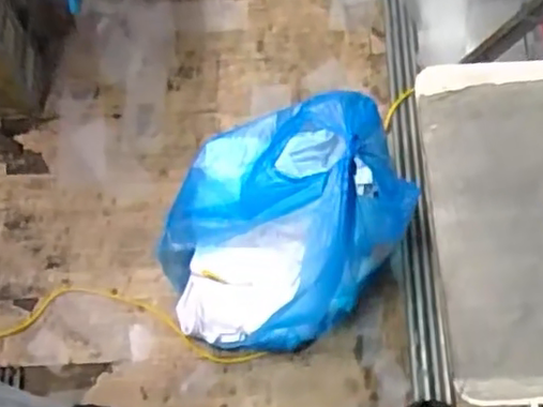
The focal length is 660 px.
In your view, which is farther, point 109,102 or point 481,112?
point 109,102

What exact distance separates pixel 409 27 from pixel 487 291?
1.172 meters

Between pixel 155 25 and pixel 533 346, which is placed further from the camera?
pixel 155 25

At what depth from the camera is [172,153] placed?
1650 millimetres

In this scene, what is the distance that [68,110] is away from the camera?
5.471 ft

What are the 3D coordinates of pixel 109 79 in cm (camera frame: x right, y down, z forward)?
(-41.0, -31.3, 170.1)

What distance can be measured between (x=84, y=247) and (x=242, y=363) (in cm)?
46.0

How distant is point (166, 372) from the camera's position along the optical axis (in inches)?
57.58

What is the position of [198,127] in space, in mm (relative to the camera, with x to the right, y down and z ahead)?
(-185, -191, 1697)

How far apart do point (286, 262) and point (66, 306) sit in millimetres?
510

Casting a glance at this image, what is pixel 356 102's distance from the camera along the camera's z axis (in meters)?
1.262

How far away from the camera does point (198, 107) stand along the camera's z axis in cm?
170.4

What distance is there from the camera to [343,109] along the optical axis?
120.3 centimetres

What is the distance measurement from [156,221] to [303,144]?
412mm

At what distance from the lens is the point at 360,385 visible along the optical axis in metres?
1.456

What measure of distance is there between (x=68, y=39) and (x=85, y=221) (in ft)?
1.535

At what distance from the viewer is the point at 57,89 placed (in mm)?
1683

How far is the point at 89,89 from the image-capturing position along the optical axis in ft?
5.527

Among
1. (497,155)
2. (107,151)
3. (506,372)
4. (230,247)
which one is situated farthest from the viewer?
(107,151)

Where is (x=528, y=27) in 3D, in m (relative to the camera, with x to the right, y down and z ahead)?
(0.581, -0.398, 1.503)

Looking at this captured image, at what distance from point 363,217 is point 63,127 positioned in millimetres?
801

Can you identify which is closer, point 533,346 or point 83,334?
point 533,346

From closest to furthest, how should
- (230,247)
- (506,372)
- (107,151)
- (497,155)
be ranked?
(506,372) < (497,155) < (230,247) < (107,151)
